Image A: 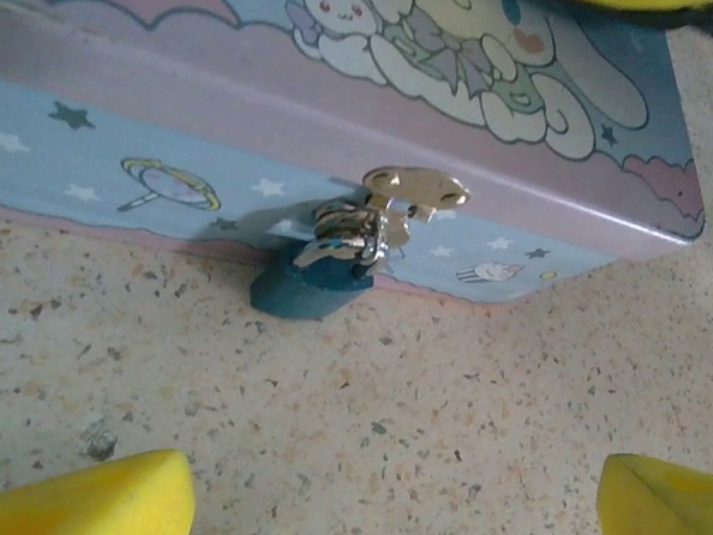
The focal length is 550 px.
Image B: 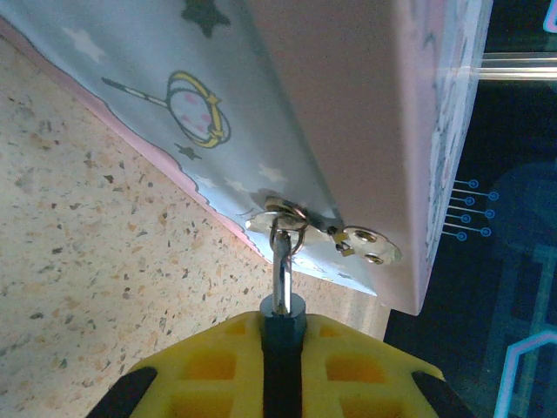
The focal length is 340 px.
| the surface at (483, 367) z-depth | 605 mm |
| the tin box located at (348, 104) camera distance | 44 mm |
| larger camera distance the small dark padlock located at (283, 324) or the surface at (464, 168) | The surface at (464, 168) |
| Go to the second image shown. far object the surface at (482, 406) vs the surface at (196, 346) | The surface at (482, 406) |
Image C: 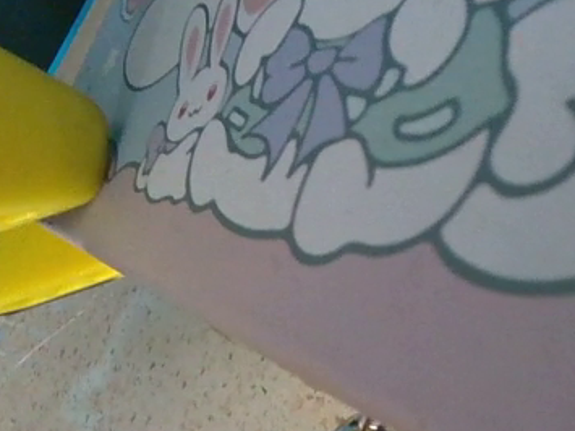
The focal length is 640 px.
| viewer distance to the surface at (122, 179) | 91 mm |
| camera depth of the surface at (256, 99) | 70 mm |
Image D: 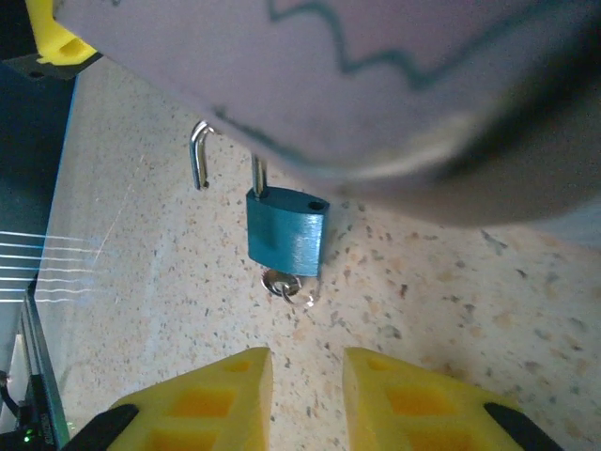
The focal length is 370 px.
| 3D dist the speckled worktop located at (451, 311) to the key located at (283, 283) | 60 mm |
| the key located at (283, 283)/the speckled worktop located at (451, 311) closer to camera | The speckled worktop |
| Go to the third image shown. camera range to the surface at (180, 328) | 214 mm |
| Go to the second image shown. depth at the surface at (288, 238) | 81 mm |
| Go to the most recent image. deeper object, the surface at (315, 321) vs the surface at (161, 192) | The surface at (161, 192) |
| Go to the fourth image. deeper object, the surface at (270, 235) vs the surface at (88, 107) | The surface at (88, 107) |
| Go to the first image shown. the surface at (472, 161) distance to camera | 101 mm |
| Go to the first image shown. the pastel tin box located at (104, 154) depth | 102 mm |
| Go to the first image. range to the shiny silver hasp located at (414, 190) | 106 mm |
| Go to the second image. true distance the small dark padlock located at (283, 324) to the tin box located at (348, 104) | 50 mm |
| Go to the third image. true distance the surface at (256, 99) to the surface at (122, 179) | 30 mm |
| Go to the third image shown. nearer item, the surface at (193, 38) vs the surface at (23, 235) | The surface at (193, 38) |
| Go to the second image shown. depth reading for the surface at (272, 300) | 77 mm |
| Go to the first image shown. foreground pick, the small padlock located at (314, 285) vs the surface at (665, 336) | The small padlock located at (314, 285) |
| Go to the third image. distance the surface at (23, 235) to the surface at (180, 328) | 72 mm |
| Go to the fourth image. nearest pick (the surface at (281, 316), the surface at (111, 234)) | The surface at (281, 316) |
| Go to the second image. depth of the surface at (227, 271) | 144 mm |
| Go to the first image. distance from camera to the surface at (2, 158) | 104 mm |
